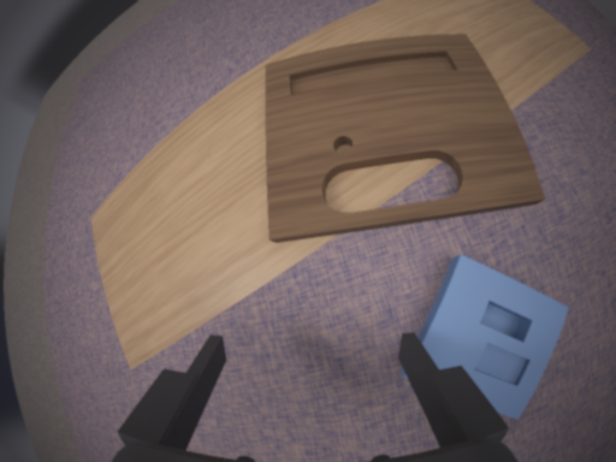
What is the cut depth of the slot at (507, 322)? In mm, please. 17
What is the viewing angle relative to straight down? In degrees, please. 20
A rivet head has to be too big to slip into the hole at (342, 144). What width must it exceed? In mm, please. 15
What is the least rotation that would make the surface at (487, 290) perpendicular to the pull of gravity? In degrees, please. 0
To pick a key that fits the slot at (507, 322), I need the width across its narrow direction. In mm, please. 15
